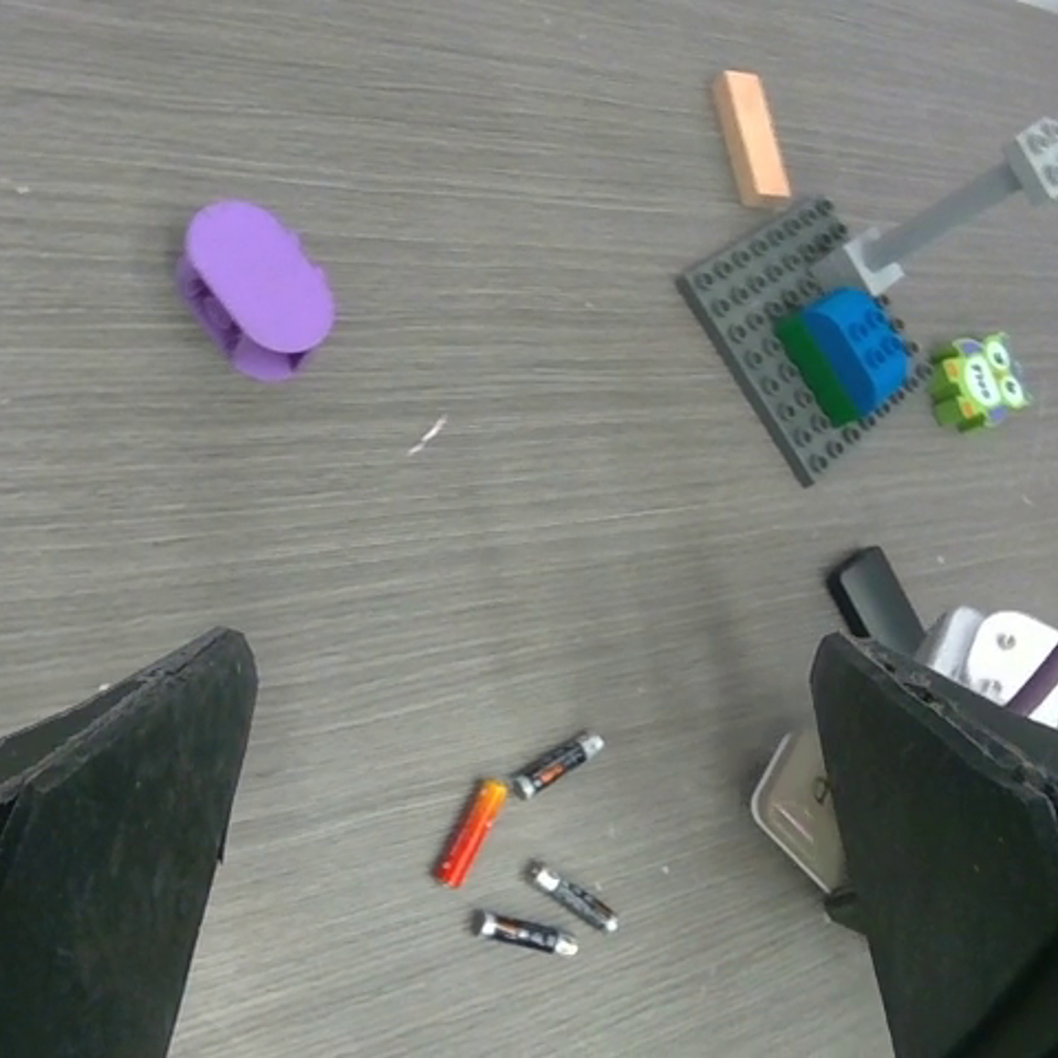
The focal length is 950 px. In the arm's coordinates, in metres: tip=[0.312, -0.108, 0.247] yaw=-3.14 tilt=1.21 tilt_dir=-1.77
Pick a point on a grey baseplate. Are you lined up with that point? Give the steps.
Grey baseplate: pixel (750, 285)
Spot straight below the gripper: (254, 744)
Gap right in the picture ≈ 0.229 m
Gap up in the picture ≈ 0.245 m
Picture right, in the arm's axes = (cos(yaw), sin(yaw)) = (cos(-3.14), sin(-3.14)) = (-1.000, -0.002)
Picture up, in the arm's axes = (-sin(yaw), cos(yaw)) = (0.002, -1.000)
Move = gap right × picture right + gap up × picture up = 0.229 × (-1.000, -0.002) + 0.245 × (0.002, -1.000) = (-0.229, -0.245) m
Target = tip + move = (0.312, -0.108) + (-0.229, -0.245) = (0.083, -0.353) m
Length of the move = √((-0.229)² + (-0.245)²) = 0.335 m
Lined up (within 0.02 m)? 0.335 ≥ 0.02, so no
